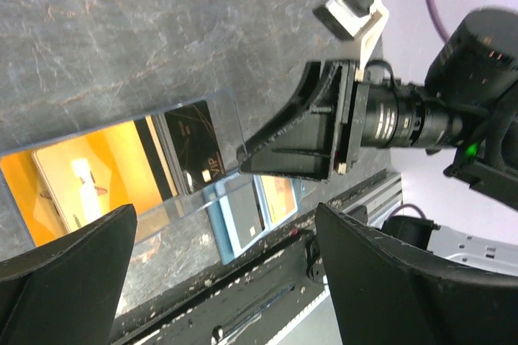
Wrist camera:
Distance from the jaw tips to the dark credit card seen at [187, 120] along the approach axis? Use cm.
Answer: ~15.8 cm.
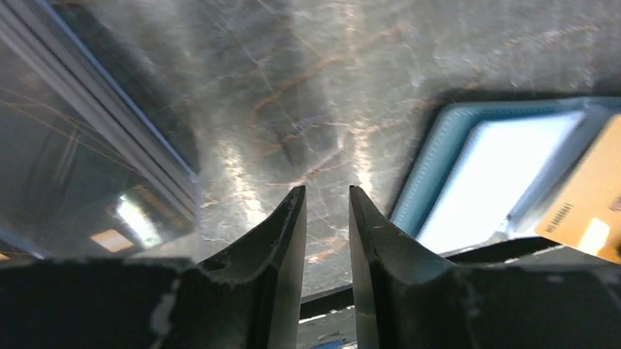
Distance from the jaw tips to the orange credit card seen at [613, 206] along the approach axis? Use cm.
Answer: ~0.8 cm.
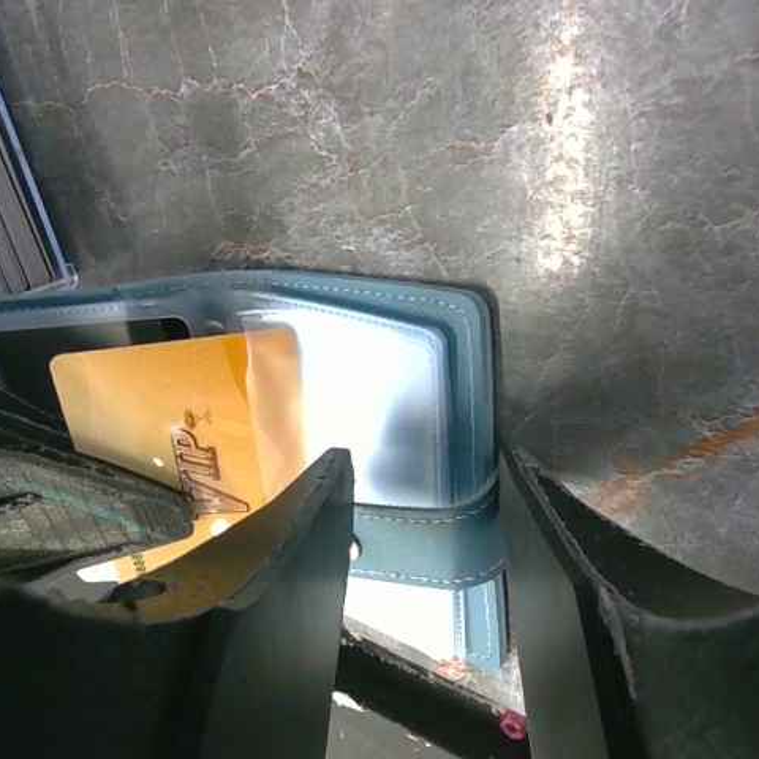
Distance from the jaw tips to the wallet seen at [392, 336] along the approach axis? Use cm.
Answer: ~2.0 cm.
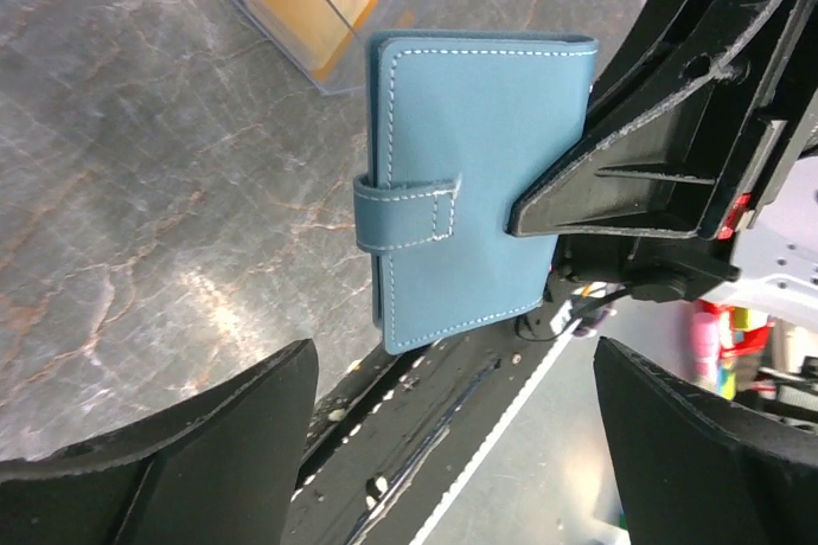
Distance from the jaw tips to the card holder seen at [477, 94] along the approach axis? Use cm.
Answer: ~5.9 cm.
